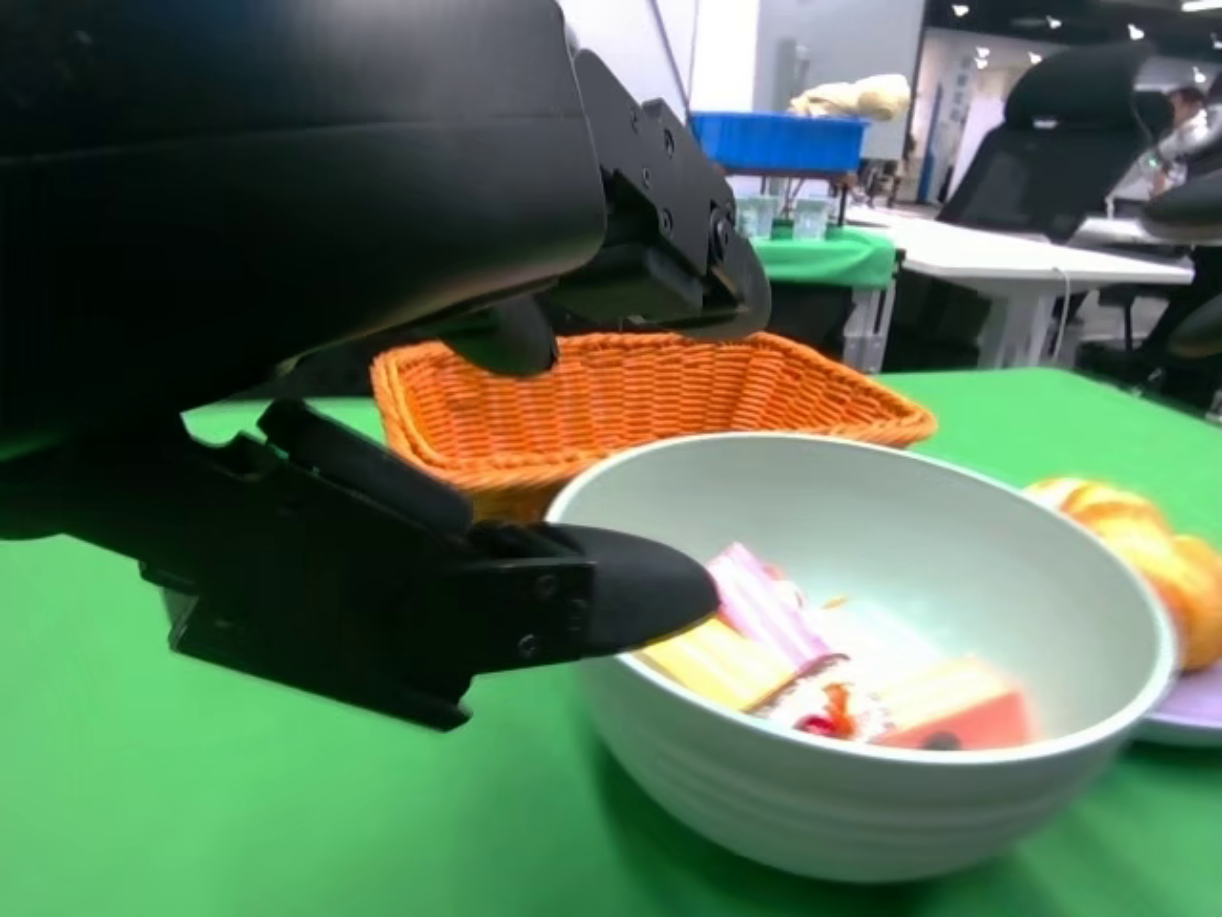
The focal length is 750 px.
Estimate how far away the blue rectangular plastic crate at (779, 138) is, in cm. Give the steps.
Real size ≈ 8.3 cm
Edges: (777, 174), (779, 113)
Size in the image = √((779 - 777)² + (174 - 113)²) = 61 px
Depth = focal length · real size / size in the image = 750 · 8.3 / 61 = 102.0 cm
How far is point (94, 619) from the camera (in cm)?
35.0
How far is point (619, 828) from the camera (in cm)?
26.3
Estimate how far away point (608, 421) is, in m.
0.52
